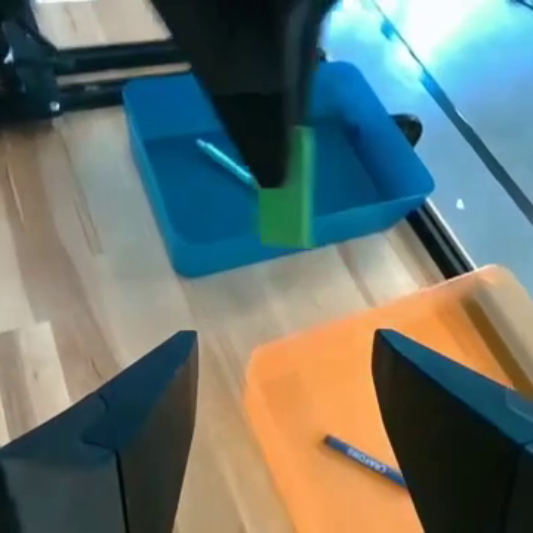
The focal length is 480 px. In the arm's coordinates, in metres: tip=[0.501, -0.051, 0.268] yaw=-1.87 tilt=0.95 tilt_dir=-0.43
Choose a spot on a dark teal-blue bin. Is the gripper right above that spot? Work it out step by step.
Dark teal-blue bin: at (196, 210)
Spot straight below the gripper: (195, 502)
Offset right in the picture ≈ -0.016 m
Offset up in the picture ≈ 0.252 m
Picture right, in the arm's axes = (cos(yaw), sin(yaw)) = (cos(-1.87), sin(-1.87)) = (-0.295, -0.956)
Picture up, in the arm's axes = (-sin(yaw), cos(yaw)) = (0.956, -0.295)
Move = offset right × picture right + offset up × picture up = -0.016 × (-0.295, -0.956) + 0.252 × (0.956, -0.295) = (0.246, -0.059) m
Goal = tip + move = (0.501, -0.051) + (0.246, -0.059) = (0.747, -0.110) m
Length of the move = √(0.246² + (-0.059)²) = 0.253 m
Lined up (within 0.02 m)? 0.253 ≥ 0.02, so no
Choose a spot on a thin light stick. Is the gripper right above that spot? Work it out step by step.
Thin light stick: at (225, 160)
Spot straight below the gripper: (195, 502)
Offset right in the picture ≈ 0.010 m
Offset up in the picture ≈ 0.312 m
Picture right, in the arm's axes = (cos(yaw), sin(yaw)) = (cos(-1.87), sin(-1.87)) = (-0.295, -0.956)
Picture up, in the arm's axes = (-sin(yaw), cos(yaw)) = (0.956, -0.295)
Move = offset right × picture right + offset up × picture up = 0.010 × (-0.295, -0.956) + 0.312 × (0.956, -0.295) = (0.295, -0.102) m
Goal = tip + move = (0.501, -0.051) + (0.295, -0.102) = (0.796, -0.153) m
Length of the move = √(0.295² + (-0.102)²) = 0.312 m
Lined up (within 0.02 m)? 0.312 ≥ 0.02, so no
